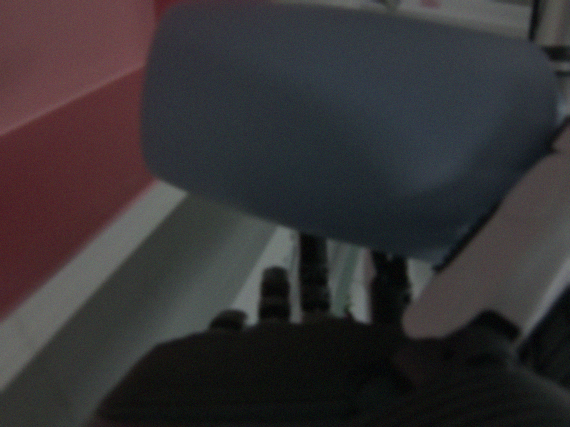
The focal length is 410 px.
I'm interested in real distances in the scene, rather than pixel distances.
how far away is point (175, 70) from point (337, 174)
About 5.2 centimetres.
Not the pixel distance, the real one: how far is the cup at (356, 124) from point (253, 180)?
About 3.3 centimetres.
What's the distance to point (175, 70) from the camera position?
About 11.2 centimetres.
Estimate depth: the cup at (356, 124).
About 10.1 centimetres.
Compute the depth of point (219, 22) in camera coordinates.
About 11.0 centimetres.
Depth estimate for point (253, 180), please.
About 11.6 centimetres.
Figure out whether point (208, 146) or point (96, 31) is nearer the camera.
Point (208, 146).
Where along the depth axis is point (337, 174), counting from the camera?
About 10.7 centimetres.
